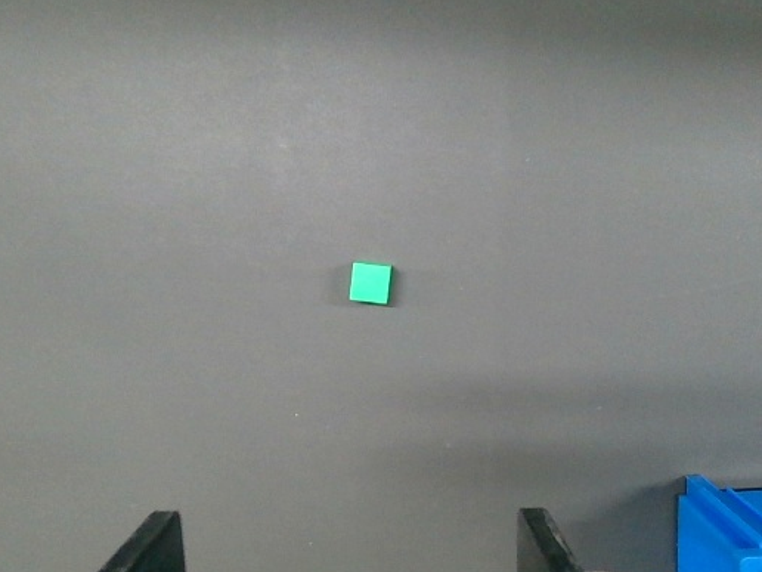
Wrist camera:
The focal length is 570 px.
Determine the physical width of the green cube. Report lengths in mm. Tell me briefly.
Roughly 40 mm.
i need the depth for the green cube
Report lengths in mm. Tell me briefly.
549 mm or so.
